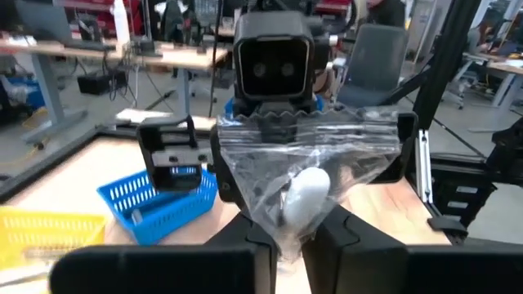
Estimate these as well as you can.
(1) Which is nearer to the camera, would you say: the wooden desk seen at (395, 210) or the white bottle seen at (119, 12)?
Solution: The wooden desk, it seems.
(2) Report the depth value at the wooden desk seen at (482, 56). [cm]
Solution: 366.0 centimetres.
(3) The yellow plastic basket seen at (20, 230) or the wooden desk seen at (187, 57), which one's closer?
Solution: The yellow plastic basket is nearer.
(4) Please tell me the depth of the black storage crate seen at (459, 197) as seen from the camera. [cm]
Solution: 62.5 centimetres, roughly.
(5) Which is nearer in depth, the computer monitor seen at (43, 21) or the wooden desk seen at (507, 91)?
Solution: The computer monitor.
